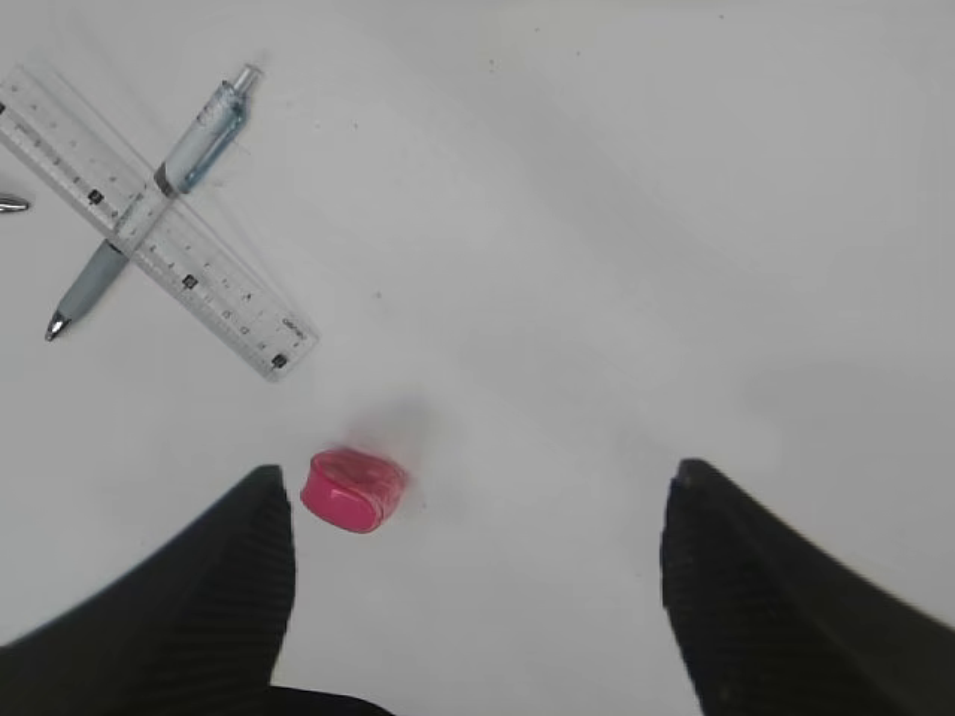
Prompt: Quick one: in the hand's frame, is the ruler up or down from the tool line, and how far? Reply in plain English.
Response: 24 mm up relative to the gripper axis.

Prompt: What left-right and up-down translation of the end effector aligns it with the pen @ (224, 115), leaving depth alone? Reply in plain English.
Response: Correction is 97 mm to the left and 29 mm up.

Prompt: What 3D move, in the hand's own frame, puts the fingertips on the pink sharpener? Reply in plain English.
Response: I'd say 46 mm to the left, 108 mm down and 145 mm forward.

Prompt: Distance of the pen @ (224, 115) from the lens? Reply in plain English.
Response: 300 mm or so.

